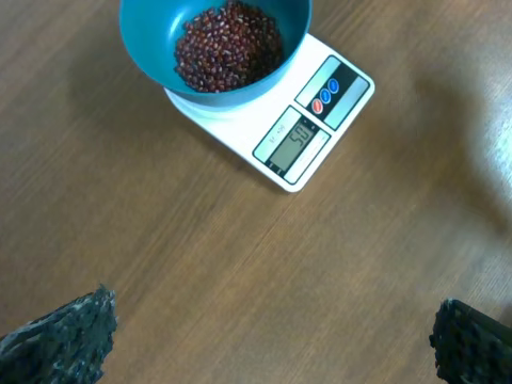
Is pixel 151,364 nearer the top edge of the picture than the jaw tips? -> no
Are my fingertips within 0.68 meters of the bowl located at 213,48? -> yes
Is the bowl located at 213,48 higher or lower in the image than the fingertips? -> higher
